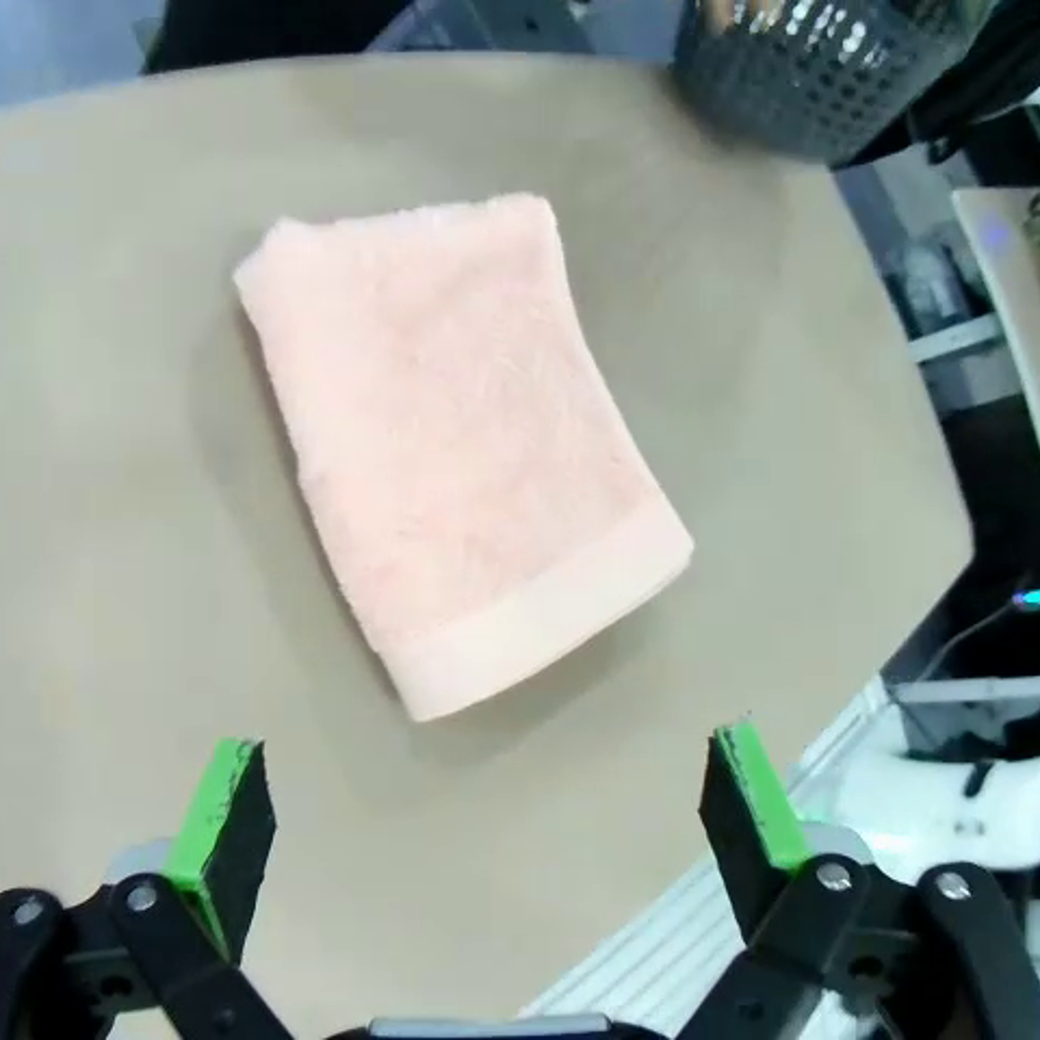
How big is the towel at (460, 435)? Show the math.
Real size ≈ 24.2 cm
Opposite edges: (368, 217), (556, 660)
Apparent size = √((556 − 368)² + (660 − 217)²) = 481 px
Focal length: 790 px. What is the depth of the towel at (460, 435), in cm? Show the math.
Distance from the camera = focal length × real size / apparent size = 790 × 24.2 / 481 = 39.7 cm
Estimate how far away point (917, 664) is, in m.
2.04
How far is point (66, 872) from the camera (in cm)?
29.7
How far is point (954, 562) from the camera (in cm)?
76.2
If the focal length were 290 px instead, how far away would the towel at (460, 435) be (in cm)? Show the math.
Distance from the camera = focal length × real size / apparent size = 290 × 24.2 / 481 = 14.6 cm
